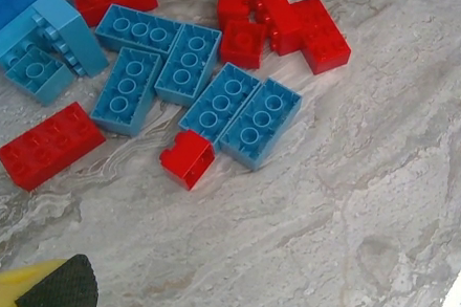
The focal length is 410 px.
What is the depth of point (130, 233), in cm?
28.4
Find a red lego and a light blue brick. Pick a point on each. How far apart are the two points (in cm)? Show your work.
Red lego: pixel (66, 136), depth ≈ 29.1 cm
Light blue brick: pixel (123, 108), depth ≈ 31.1 cm
Offset across the image ≈ 3.9 cm
Depth offset = 31.1 - 29.1 = 2.0 cm
Straight-line distance = √(offset across the image² + depth offset²) = √(3.9² + 2.0²) = 4.4 cm
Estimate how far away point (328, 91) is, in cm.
34.0
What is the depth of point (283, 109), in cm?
31.1
